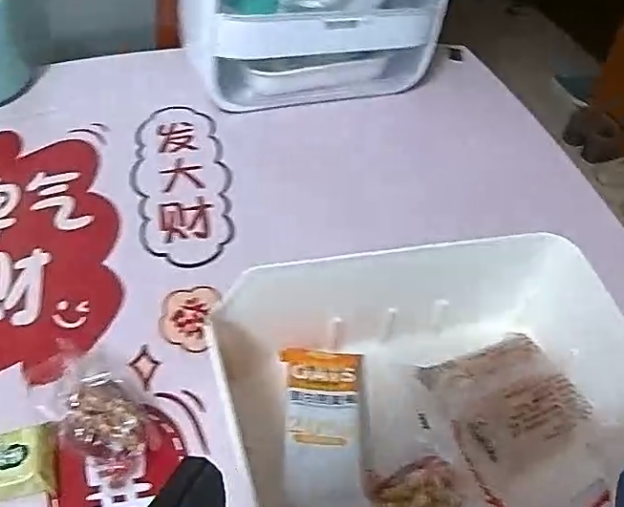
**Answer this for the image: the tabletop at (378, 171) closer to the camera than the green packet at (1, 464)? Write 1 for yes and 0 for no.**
0

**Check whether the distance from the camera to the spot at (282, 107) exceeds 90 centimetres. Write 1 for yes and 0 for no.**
0

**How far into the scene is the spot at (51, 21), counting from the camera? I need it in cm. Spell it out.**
sixty-four centimetres

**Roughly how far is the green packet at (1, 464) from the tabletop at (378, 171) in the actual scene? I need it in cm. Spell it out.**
forty centimetres

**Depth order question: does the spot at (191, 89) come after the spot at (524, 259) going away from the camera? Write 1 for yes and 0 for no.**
1

